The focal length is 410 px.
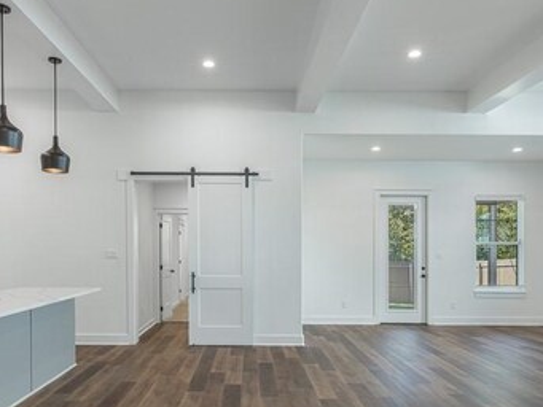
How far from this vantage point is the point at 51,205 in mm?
5408

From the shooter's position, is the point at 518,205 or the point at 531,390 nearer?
the point at 531,390

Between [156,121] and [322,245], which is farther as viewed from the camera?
[322,245]

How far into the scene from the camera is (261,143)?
5750 mm

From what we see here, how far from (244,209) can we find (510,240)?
513 centimetres

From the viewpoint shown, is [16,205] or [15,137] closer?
[15,137]

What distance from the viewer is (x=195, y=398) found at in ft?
11.3

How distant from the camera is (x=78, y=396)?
11.1 ft

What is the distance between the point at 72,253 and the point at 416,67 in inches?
196

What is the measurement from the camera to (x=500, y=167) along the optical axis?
7791 millimetres

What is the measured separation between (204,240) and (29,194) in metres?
2.44

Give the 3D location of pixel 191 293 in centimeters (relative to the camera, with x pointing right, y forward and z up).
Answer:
(-110, 544, -124)

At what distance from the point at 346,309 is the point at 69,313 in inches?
184

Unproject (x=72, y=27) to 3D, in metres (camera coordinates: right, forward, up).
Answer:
(-1.99, 4.17, 1.71)

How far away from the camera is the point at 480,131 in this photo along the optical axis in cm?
609

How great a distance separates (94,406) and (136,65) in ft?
12.4

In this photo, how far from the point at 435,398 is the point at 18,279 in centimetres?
521

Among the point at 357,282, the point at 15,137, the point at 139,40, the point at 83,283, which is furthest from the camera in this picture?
the point at 357,282

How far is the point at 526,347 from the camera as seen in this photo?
5.69 metres

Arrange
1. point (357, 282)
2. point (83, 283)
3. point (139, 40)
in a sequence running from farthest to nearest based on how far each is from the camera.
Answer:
point (357, 282)
point (83, 283)
point (139, 40)

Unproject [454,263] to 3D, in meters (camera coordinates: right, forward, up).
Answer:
(3.20, 7.51, -1.11)

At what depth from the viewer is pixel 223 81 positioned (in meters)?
5.52

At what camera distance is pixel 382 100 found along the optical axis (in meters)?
6.02
